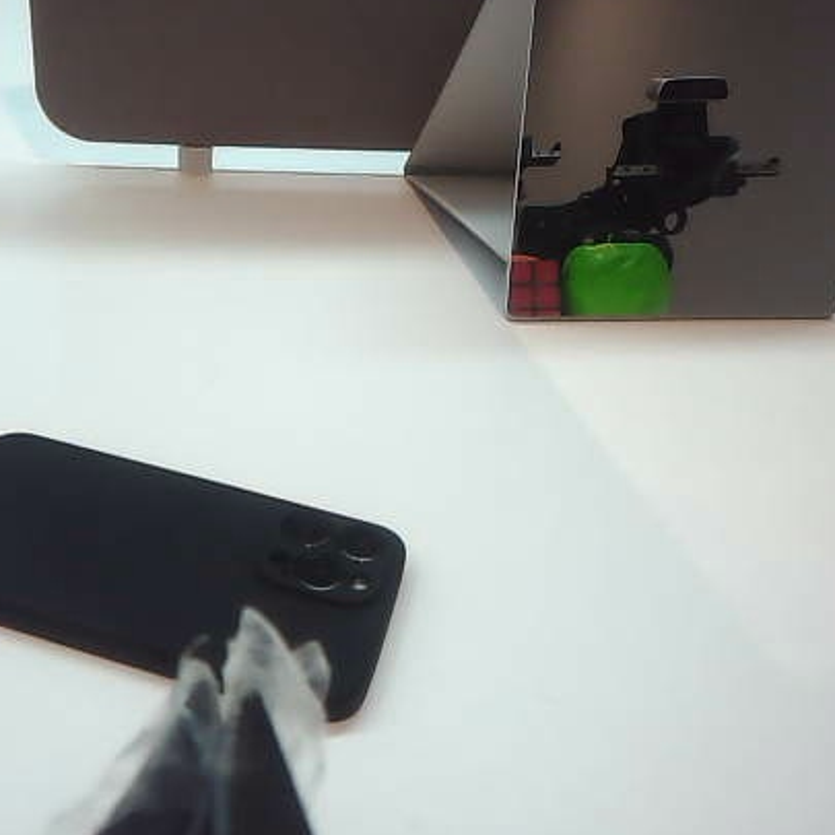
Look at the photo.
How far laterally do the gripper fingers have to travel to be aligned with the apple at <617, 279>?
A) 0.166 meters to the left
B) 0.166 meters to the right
B)
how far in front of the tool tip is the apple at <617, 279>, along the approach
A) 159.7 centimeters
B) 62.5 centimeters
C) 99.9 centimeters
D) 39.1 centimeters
D)
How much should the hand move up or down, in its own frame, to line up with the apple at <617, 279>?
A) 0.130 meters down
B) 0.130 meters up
A)
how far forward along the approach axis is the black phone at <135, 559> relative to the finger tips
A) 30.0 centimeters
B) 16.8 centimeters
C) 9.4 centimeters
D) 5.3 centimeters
B)
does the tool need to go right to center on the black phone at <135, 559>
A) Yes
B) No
B)
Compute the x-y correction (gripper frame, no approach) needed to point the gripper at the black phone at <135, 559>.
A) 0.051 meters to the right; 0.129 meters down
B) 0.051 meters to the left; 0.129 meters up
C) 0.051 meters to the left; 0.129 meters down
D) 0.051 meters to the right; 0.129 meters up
C)
